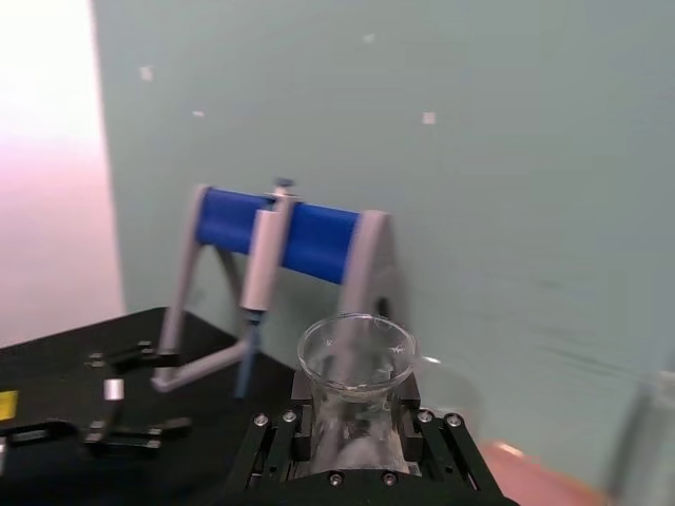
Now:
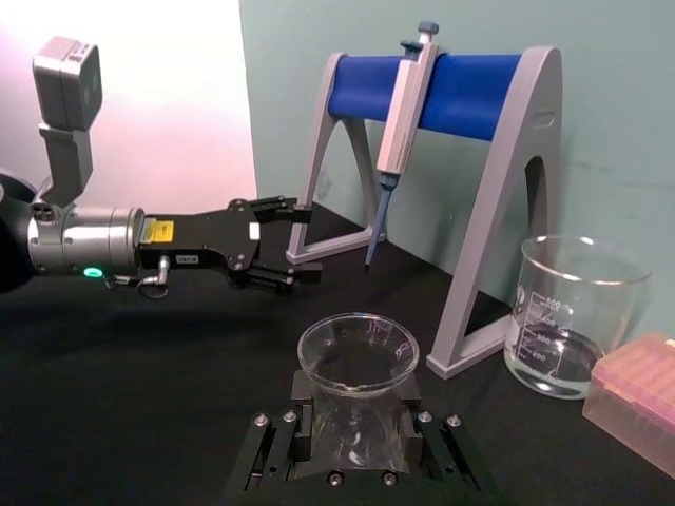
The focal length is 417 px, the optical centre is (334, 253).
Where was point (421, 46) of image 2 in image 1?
[277, 199]
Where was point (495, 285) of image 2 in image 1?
hidden
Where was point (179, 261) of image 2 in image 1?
[22, 439]
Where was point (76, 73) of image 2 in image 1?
out of view
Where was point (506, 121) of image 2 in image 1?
[354, 272]
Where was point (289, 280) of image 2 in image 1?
[154, 444]
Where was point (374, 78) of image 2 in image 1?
[238, 214]
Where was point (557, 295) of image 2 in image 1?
hidden
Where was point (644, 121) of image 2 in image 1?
[461, 262]
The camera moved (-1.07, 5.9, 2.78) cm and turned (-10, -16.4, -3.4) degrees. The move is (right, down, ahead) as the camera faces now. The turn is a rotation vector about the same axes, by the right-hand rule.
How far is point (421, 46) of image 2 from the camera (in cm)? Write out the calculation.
In image 1: (277, 199)
Lens distortion: small
Without the rotation = (277, 199) rotated by (10, 16.4, 3.4) degrees = (403, 122)
Shift in y = 122 - 46 = 76 px
Pixels from centre = 122 - 253 = -131 px
Depth = (focal length · move down - pixels from centre · move ahead) / shift = (417 · 5.9 - (-131) · 2.78) / 76 = (2460.3 - (-364.18)) / 76 = 2824.48 / 76 = 37.2 cm
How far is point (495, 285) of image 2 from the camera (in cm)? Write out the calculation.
In image 1: hidden, so can't triangulate
Depth by eye ≈ 50.0 cm
